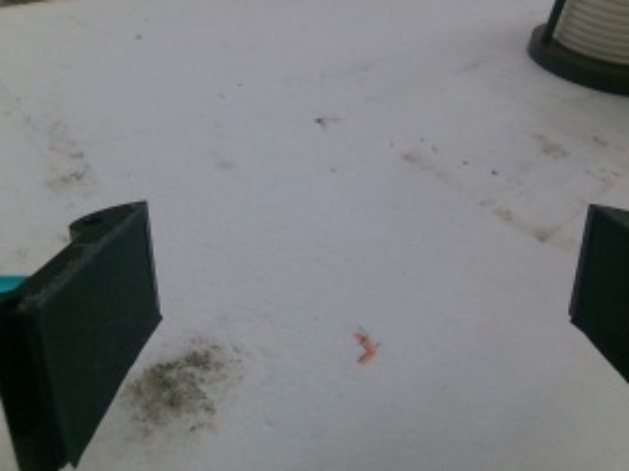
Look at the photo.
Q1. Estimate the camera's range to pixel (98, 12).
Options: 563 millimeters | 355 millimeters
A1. 355 millimeters

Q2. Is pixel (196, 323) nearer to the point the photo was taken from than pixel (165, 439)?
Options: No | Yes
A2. No

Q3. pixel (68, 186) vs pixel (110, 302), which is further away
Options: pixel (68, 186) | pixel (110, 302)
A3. pixel (68, 186)

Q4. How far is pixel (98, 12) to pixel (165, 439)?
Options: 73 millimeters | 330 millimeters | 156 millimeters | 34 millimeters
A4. 330 millimeters

